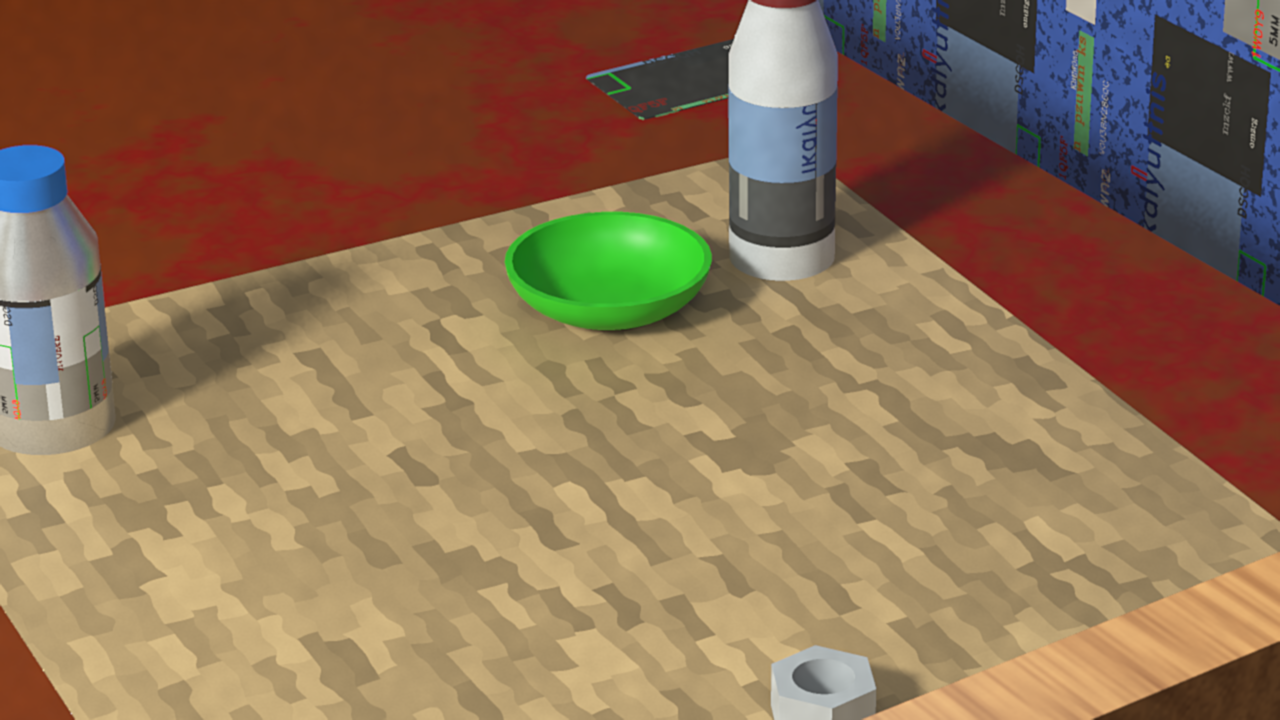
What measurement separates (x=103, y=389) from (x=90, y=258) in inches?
2.19

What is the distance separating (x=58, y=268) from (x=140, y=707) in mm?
192

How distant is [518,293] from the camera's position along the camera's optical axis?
1397 mm

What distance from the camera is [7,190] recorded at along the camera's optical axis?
50.31 inches

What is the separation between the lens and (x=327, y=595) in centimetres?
123.4

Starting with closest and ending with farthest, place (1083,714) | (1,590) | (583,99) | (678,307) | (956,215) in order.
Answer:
(1083,714) → (1,590) → (678,307) → (956,215) → (583,99)

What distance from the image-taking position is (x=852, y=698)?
1.145 meters

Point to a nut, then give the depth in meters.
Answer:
(822, 686), 1.170 meters

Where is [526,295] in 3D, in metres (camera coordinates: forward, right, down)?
(1.388, -0.045, -0.025)

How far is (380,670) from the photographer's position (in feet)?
3.913

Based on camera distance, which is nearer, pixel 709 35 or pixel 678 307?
pixel 678 307

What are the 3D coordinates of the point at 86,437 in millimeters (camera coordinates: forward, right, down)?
(1325, -209, 29)

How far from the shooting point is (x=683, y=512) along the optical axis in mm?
1279

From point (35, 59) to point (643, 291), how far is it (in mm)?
375

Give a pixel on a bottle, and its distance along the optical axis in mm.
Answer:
(49,312), 1293 mm

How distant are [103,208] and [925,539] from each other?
43.0 centimetres

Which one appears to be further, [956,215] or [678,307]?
[956,215]

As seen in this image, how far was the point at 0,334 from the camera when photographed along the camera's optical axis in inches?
51.13

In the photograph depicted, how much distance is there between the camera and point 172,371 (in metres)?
1.376
